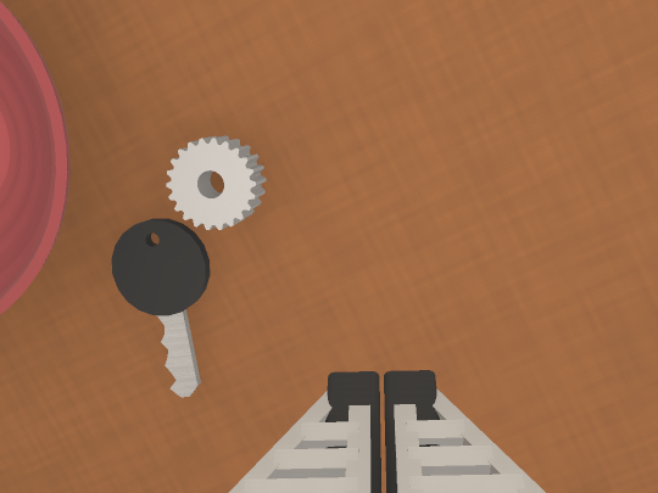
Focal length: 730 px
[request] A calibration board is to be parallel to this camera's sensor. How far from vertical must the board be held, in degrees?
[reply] 74
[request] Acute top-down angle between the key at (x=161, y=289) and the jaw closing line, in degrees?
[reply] 66
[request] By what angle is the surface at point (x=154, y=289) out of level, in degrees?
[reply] 0
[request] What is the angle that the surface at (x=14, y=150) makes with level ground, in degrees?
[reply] 26
